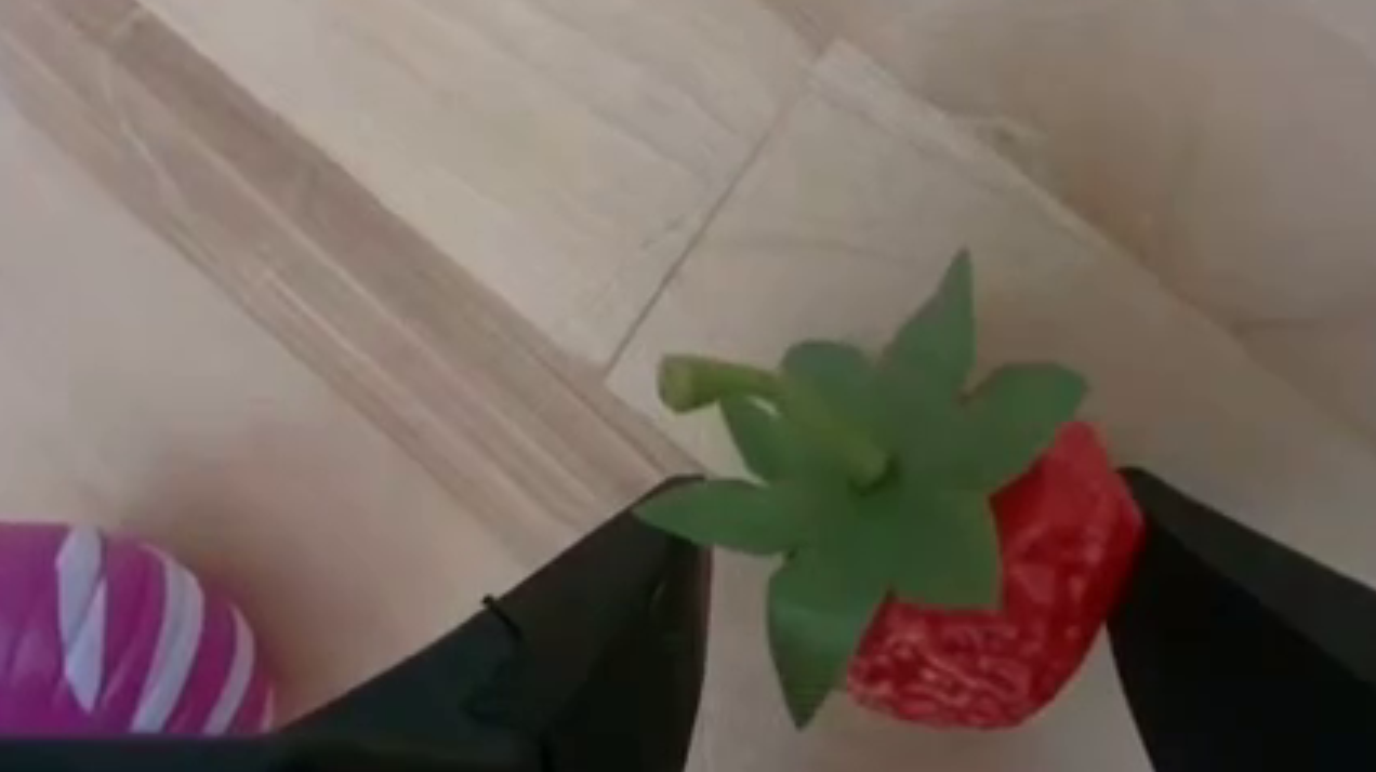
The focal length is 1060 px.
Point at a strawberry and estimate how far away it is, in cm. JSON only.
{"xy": [936, 504], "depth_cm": 8.1}
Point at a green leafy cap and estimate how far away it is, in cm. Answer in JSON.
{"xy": [877, 449], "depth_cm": 8.3}
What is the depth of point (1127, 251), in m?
0.099
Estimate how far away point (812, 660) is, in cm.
7.9
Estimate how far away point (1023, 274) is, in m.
0.102
